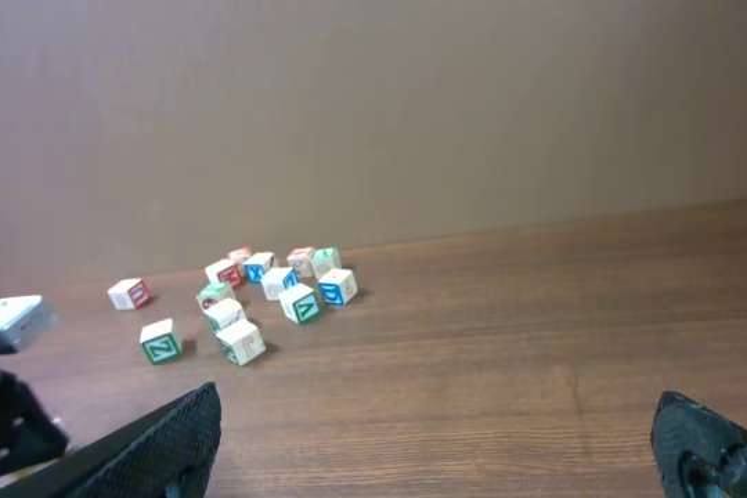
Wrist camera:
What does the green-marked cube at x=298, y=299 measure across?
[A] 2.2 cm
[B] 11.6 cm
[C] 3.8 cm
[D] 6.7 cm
[C]
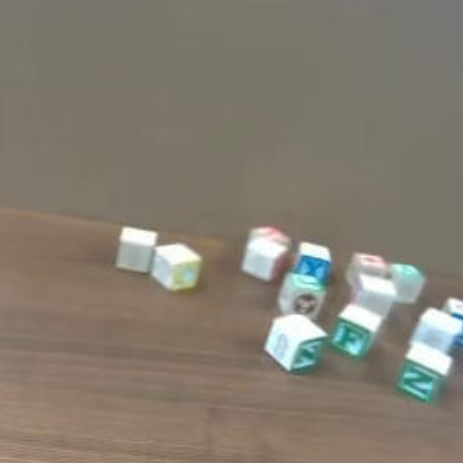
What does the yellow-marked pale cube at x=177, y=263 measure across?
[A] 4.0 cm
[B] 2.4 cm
[A]
